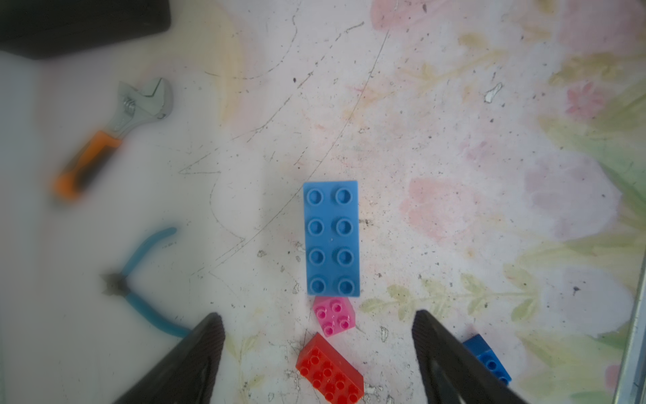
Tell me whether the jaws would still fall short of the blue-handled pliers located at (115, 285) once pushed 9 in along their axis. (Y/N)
N
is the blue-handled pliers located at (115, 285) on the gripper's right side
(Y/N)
N
